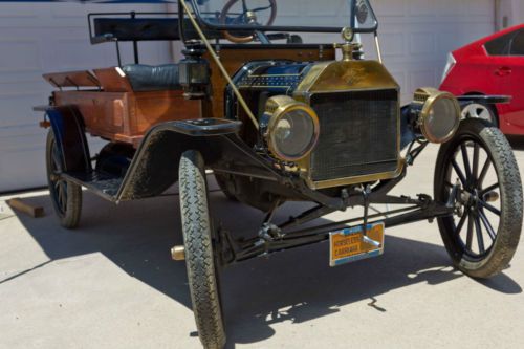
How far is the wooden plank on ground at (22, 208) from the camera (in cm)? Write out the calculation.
Opposite edges: (5, 200), (44, 214)
Actual size ≈ 36.5 cm
Size in the image = √((44 − 5)² + (214 − 200)²) = 41 px
Focal length ≈ 600 px
Depth = focal length × actual size / size in the image = 600 × 36.5 / 41 = 534.1 cm
